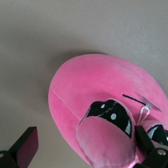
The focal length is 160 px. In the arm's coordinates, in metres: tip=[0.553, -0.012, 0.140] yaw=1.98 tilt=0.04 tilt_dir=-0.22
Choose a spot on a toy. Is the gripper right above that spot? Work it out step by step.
Toy: pixel (96, 81)
Going straight down, the gripper lands at: (86, 129)
Offset right in the picture ≈ 0.011 m
Offset up in the picture ≈ 0.044 m
Picture right, in the arm's axes = (cos(yaw), sin(yaw)) = (cos(1.98), sin(1.98)) = (-0.398, 0.917)
Picture up, in the arm's axes = (-sin(yaw), cos(yaw)) = (-0.917, -0.398)
Move = offset right × picture right + offset up × picture up = 0.011 × (-0.398, 0.917) + 0.044 × (-0.917, -0.398) = (-0.045, -0.007) m
New position = tip + move = (0.553, -0.012) + (-0.045, -0.007) = (0.508, -0.019) m
Length of the move = √((-0.045)² + (-0.007)²) = 0.046 m
Lined up (within 0.02 m)? 0.046 ≥ 0.02, so no
